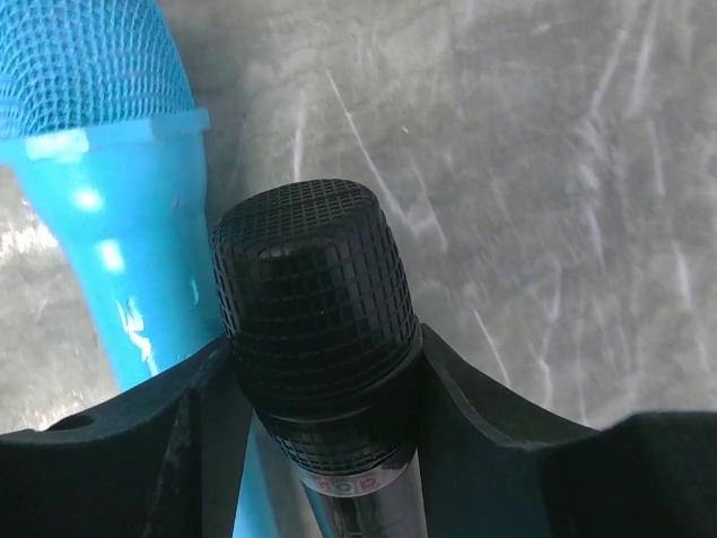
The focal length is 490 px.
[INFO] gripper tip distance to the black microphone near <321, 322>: 2.2 inches
